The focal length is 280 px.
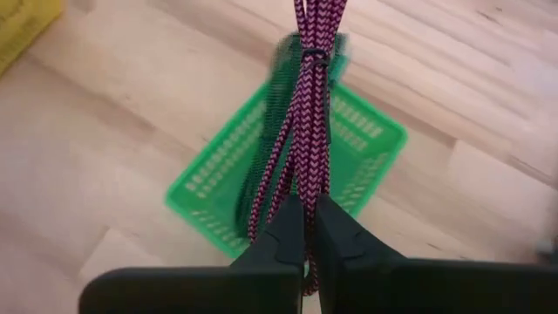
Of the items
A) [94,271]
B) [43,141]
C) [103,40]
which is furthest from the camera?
[103,40]

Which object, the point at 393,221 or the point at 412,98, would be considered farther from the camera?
the point at 412,98

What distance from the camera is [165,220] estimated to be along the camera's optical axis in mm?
242

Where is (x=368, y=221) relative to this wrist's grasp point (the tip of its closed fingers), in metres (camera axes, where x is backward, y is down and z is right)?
(-0.143, 0.038, 0.071)

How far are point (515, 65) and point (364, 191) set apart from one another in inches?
10.03

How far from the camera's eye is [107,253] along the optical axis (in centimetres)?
23.3

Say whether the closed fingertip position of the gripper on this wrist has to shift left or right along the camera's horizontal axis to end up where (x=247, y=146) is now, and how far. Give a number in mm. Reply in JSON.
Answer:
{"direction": "left", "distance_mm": 34}

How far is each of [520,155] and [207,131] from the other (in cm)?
30.8

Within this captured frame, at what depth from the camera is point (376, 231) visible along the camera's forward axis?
250 mm

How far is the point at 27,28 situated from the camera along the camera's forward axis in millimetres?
264

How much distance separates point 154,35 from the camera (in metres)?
0.293

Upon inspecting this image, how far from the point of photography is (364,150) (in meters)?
0.248

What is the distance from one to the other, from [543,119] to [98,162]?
17.36 inches

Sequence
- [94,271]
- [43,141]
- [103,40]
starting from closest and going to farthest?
[94,271] < [43,141] < [103,40]

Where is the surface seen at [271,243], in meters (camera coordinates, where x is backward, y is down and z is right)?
(-0.067, 0.020, -0.001)

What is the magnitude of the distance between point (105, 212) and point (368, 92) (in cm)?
27.0

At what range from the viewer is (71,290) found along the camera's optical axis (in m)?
0.223

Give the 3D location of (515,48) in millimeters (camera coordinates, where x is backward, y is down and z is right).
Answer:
(-315, -124, 268)

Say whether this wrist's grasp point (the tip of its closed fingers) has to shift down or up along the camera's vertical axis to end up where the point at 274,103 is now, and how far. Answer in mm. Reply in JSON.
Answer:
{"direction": "up", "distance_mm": 59}

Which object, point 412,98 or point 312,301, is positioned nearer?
point 312,301

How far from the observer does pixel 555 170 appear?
276mm

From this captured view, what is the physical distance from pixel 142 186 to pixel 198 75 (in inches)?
4.70

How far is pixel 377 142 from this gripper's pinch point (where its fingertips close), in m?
0.149

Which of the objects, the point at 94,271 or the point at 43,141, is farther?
the point at 43,141

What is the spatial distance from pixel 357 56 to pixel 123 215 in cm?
27.5

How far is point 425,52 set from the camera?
0.306 m

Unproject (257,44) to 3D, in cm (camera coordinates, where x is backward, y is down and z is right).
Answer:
(-29.7, -12.0, -2.0)
